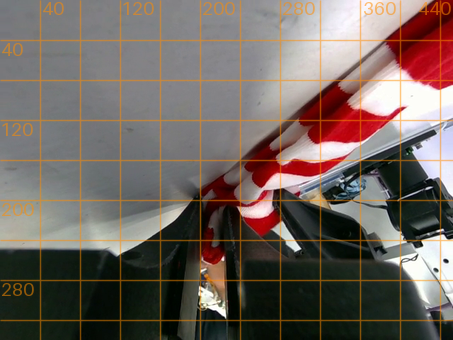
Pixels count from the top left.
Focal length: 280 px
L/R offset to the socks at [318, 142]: Right 3.8 centimeters
